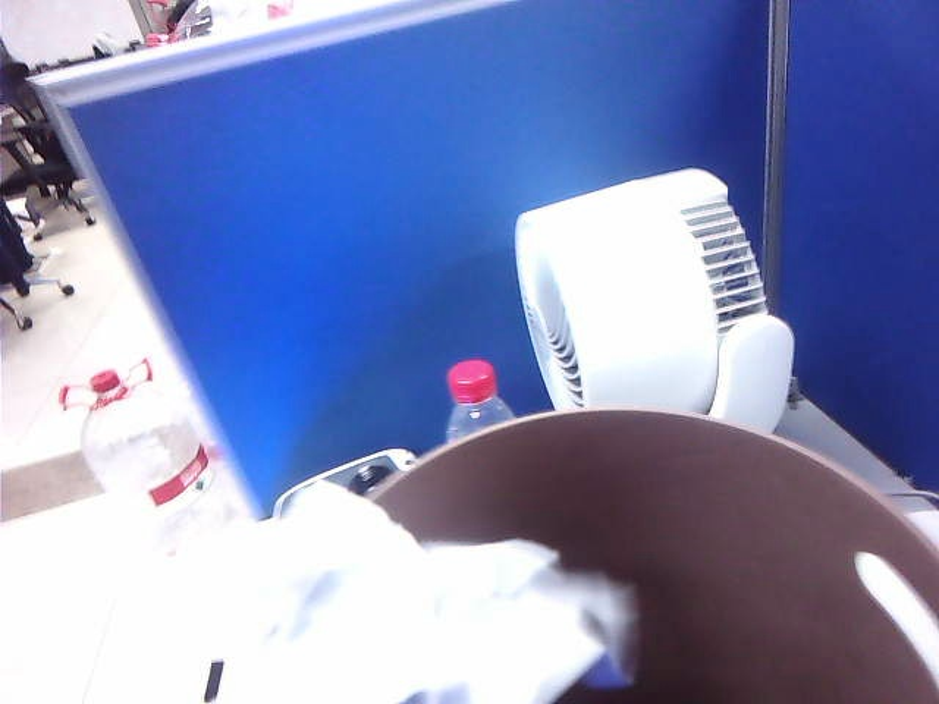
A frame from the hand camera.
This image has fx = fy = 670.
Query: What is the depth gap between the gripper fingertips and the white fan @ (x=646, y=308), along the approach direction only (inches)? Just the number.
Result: 13.1
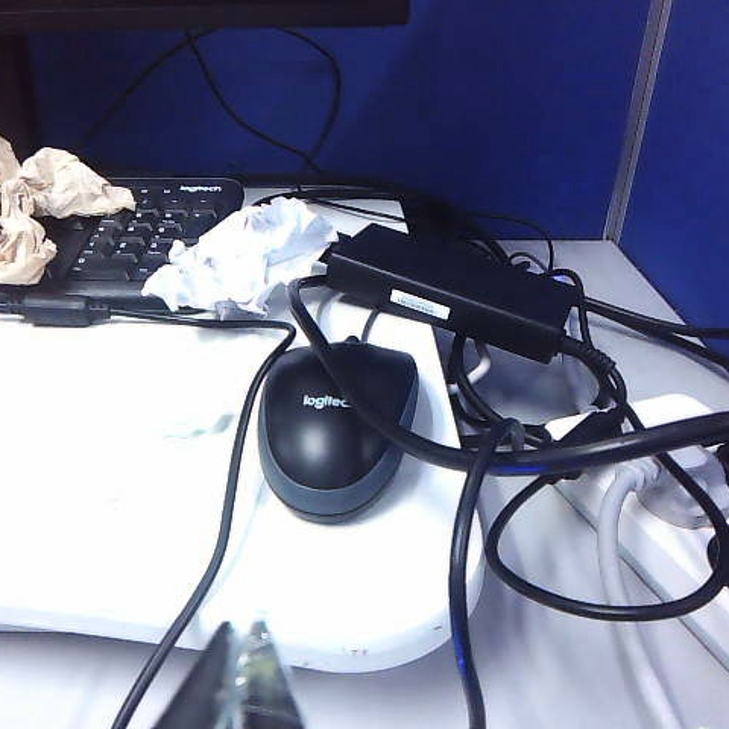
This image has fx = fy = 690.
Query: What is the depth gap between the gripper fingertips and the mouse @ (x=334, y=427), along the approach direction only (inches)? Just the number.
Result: 5.2
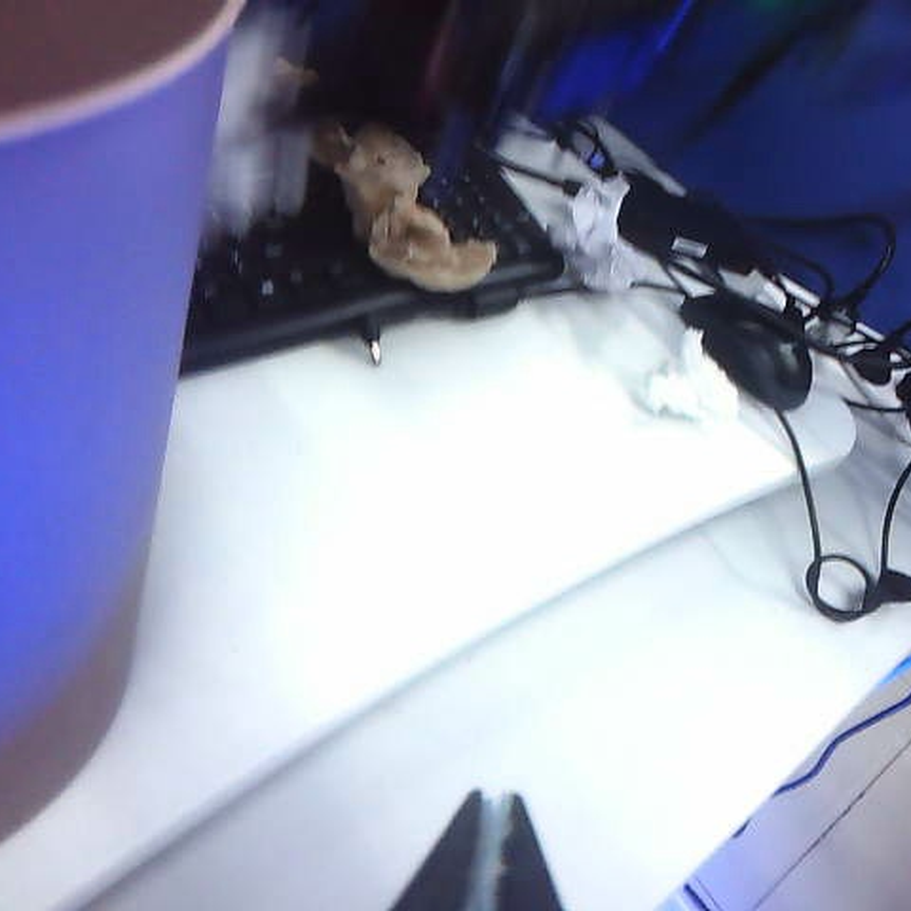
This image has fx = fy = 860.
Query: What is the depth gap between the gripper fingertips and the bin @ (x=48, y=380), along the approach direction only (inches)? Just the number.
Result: 2.7
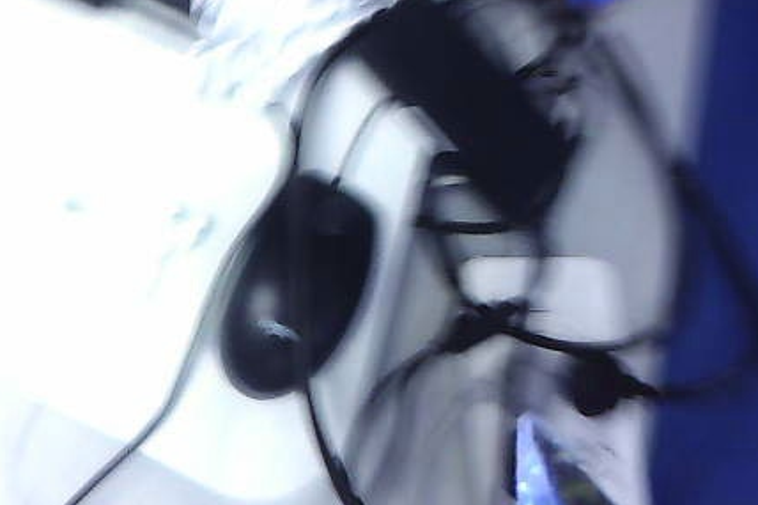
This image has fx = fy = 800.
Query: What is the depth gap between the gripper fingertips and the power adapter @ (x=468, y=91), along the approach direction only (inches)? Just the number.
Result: 12.8
